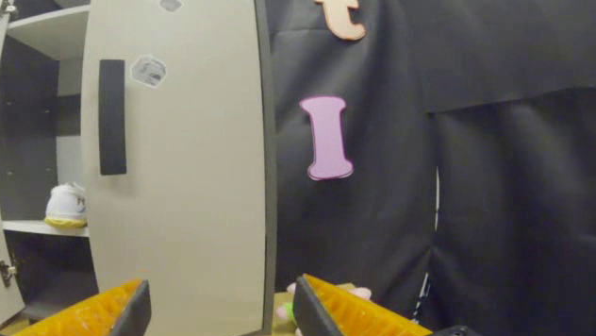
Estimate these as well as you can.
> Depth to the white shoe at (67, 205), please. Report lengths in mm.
365 mm
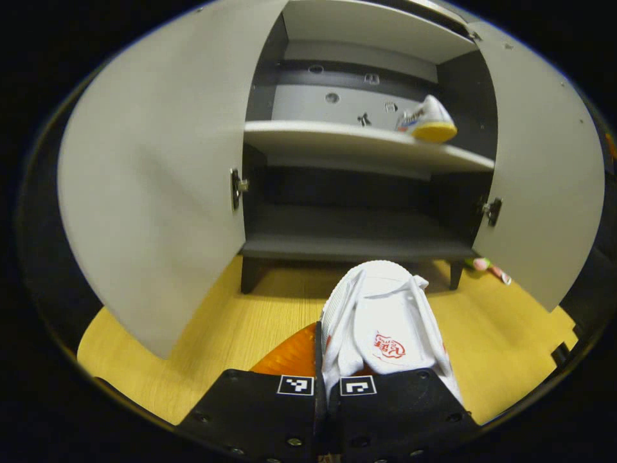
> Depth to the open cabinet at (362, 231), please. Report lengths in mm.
386 mm
